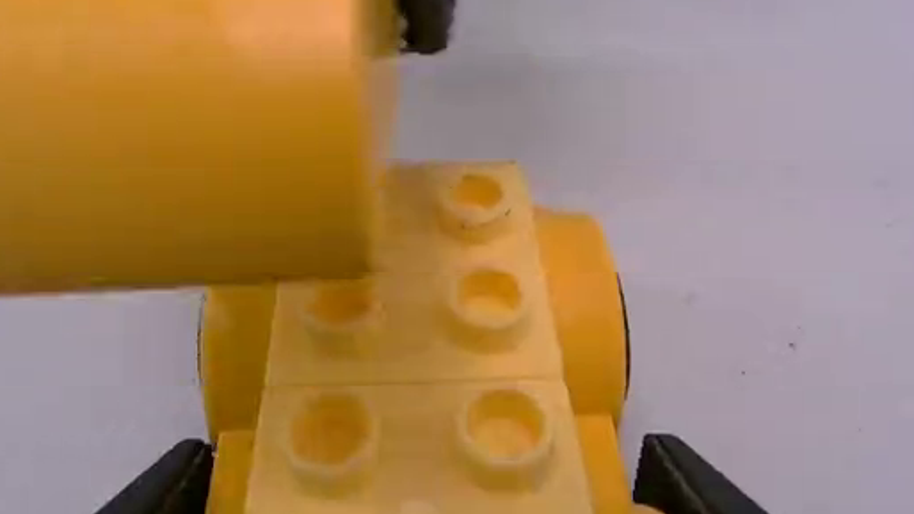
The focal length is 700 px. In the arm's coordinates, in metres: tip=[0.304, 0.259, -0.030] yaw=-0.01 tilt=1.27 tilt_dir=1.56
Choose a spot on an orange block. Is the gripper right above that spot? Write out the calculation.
Orange block: pixel (121, 102)
Spot straight below the gripper: (439, 479)
Error right in the picture ≈ -0.018 m
Error up in the picture ≈ -0.011 m, ignoring height (the point only appears above the landing spot because of the viewpoint)
Picture right, in the arm's axes = (cos(yaw), sin(yaw)) = (cos(-0.01), sin(-0.01)) = (1.000, -0.010)
Picture up, in the arm's axes = (-sin(yaw), cos(yaw)) = (0.010, 1.000)
Move = error right · picture right + error up · picture up = -0.018 · (1.000, -0.010) + (-0.011) · (0.010, 1.000) = (-0.018, -0.011) m
Target = tip + move = (0.304, 0.259) + (-0.018, -0.011) = (0.286, 0.248) m
Length of the move = √((-0.018)² + (-0.011)²) = 0.021 m
Lined up (within 0.02 m)? 0.021 ≥ 0.02, so no
